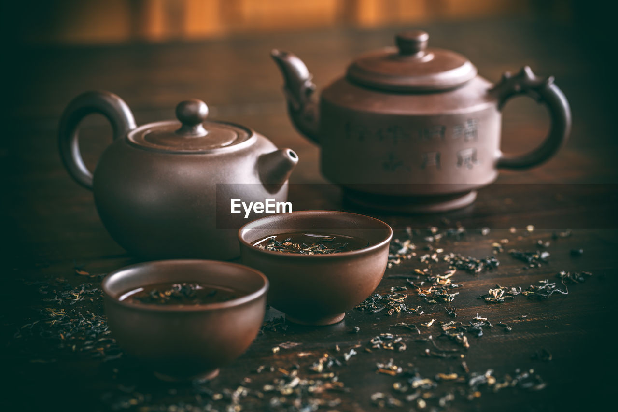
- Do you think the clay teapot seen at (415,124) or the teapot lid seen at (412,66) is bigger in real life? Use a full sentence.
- Measured along its longest side, the larger of the clay teapot seen at (415,124) and the teapot lid seen at (412,66) is the clay teapot.
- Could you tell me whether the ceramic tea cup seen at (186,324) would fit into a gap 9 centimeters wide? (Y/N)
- Y.
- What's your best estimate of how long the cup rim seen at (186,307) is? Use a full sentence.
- The overall length of the cup rim seen at (186,307) works out to 7.4 centimeters.
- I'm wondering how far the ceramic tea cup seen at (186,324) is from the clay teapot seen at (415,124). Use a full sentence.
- In the real scene, the clay teapot seen at (415,124) and the ceramic tea cup seen at (186,324) are separated by 24.4 centimeters, point to point.
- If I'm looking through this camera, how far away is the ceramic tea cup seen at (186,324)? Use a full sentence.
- The camera is separated from the ceramic tea cup seen at (186,324) by 48.8 centimeters.
